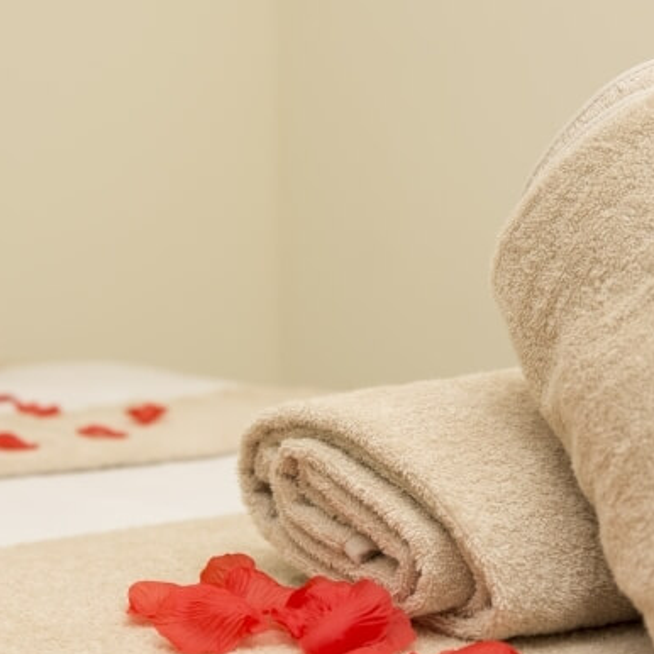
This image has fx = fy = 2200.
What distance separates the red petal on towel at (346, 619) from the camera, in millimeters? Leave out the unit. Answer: 941
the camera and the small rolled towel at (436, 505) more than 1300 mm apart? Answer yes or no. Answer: no
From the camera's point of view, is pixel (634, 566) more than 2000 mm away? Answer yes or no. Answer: no
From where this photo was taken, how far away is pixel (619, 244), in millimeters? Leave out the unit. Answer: 928
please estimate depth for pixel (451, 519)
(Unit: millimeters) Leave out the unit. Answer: 958
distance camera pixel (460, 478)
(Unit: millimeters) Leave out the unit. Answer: 973
